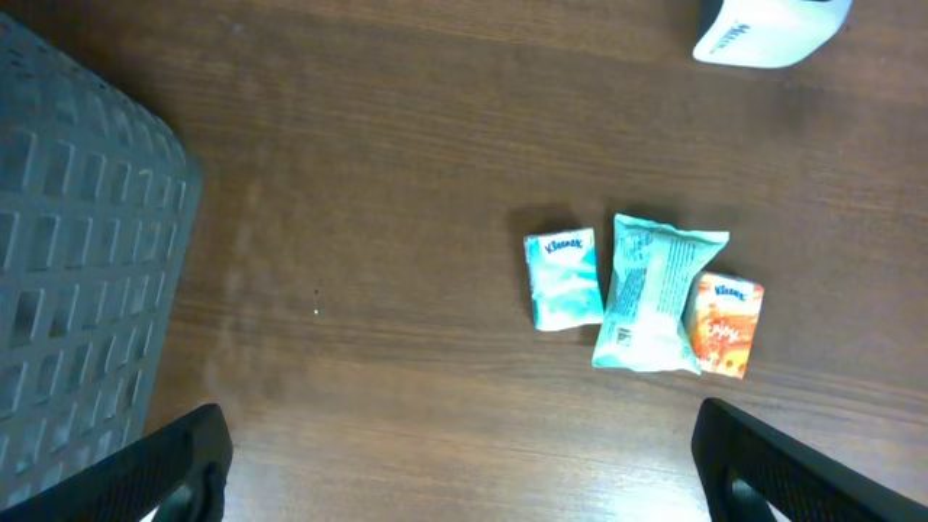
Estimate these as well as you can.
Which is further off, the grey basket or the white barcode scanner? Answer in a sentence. Between the white barcode scanner and the grey basket, the one that lies farther from the camera is the white barcode scanner.
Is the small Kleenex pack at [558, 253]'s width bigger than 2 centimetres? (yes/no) yes
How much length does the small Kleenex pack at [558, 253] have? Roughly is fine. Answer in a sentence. In real life, the small Kleenex pack at [558, 253] is about 7 centimetres long.
